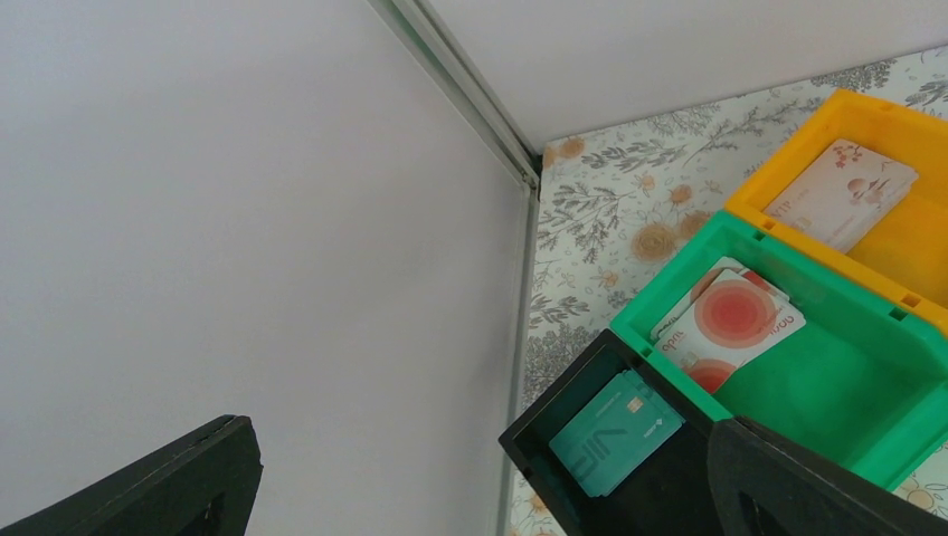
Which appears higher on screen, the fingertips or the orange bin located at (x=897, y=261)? the orange bin located at (x=897, y=261)
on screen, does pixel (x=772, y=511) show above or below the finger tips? below
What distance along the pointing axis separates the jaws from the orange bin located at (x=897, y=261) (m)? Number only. 0.251
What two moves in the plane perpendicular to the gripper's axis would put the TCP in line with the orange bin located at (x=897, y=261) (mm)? right: 303 and down: 73
